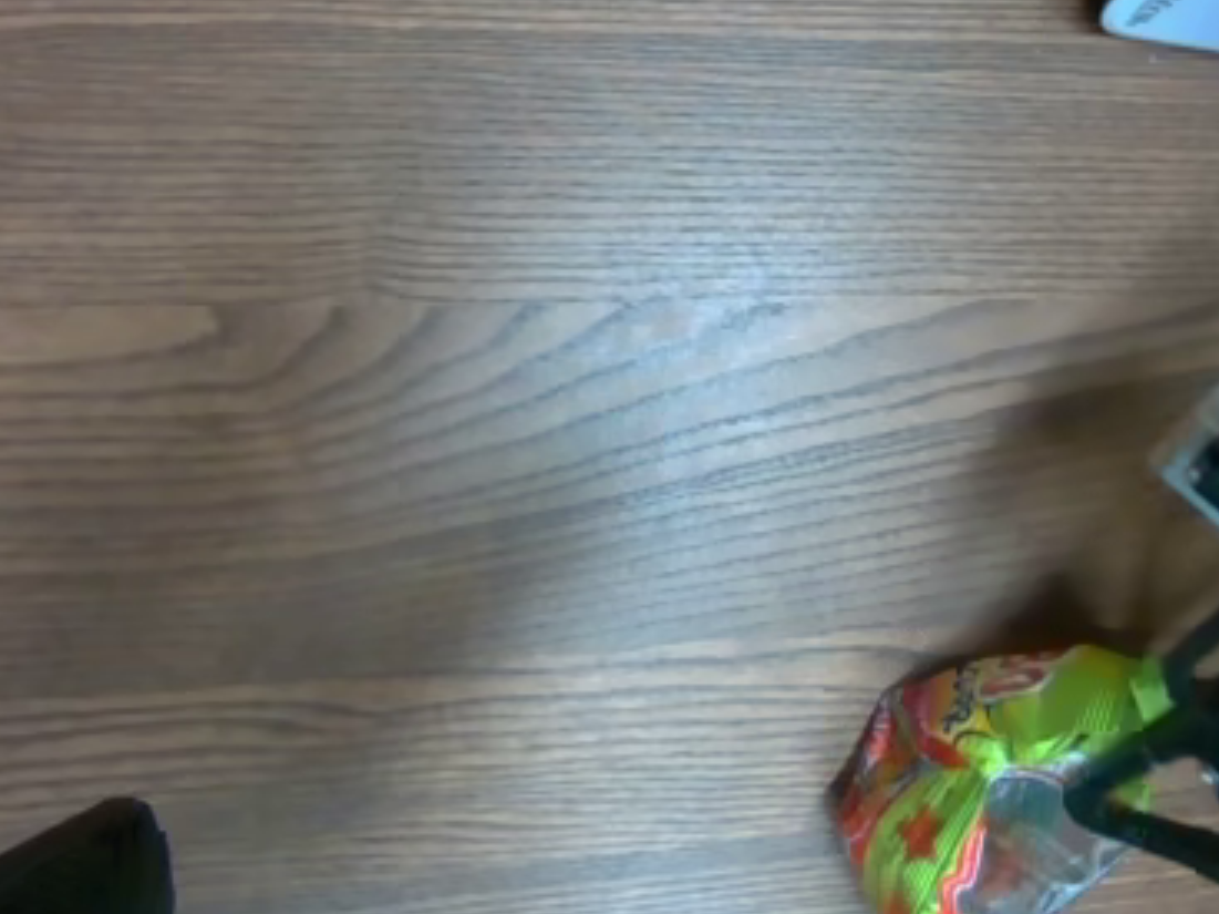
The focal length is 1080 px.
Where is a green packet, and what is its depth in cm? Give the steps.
Location: (964, 842)
Edge pixels: (867, 900), (1129, 659)
Apparent size = sqrt((1129 - 867)^2 + (900 - 659)^2) = 356 px
Actual size: about 12.1 cm
Distance from the camera = focal length * actual size / apparent size = 1080 * 12.1 / 356 = 36.7 cm
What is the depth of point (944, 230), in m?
0.391
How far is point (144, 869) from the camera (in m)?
0.094
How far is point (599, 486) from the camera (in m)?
0.369
